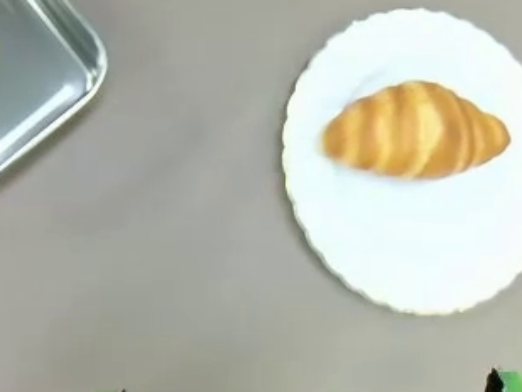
[request] Which is the wider of the two in real life, the croissant or the plate at pixel (x=438, y=244)?
[reply] the plate
[request] From what you can see on screen, is the croissant up or down from the plate at pixel (x=438, y=244)?
[reply] up
